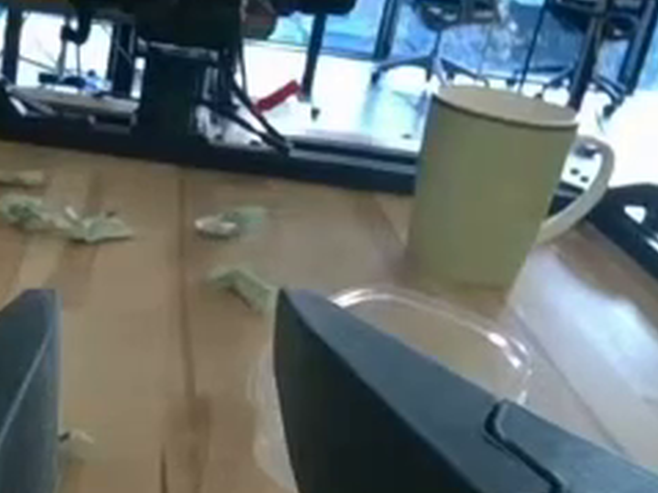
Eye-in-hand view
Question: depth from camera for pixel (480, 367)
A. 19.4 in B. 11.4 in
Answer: A. 19.4 in

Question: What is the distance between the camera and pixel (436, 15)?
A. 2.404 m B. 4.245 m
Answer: B. 4.245 m

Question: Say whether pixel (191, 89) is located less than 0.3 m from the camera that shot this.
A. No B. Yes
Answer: A. No

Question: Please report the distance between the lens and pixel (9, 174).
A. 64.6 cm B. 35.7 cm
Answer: A. 64.6 cm

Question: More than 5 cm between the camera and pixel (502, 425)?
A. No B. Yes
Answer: B. Yes

